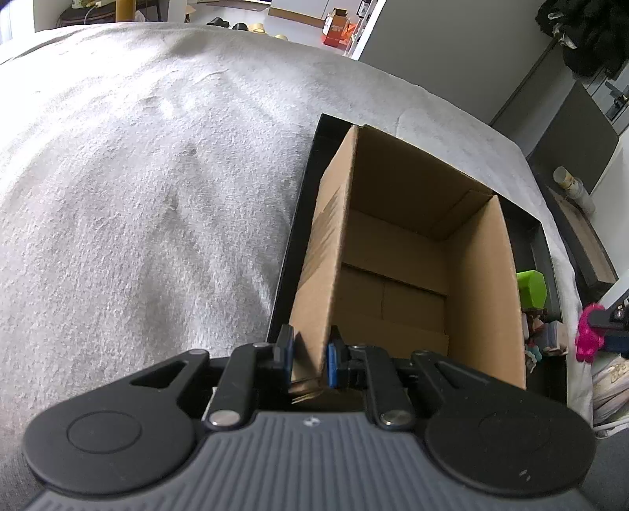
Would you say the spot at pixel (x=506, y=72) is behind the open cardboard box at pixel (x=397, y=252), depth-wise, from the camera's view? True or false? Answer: true
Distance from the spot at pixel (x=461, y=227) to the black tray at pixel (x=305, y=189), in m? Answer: Looks like 0.159 m.
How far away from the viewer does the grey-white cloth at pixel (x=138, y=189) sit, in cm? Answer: The depth is 24.1 cm.
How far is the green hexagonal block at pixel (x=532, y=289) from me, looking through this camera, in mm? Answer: I'd say 269 mm.
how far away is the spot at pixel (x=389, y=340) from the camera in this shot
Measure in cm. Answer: 22.1 cm.
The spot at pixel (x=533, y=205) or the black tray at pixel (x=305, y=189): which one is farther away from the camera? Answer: The spot at pixel (x=533, y=205) is the farther one.
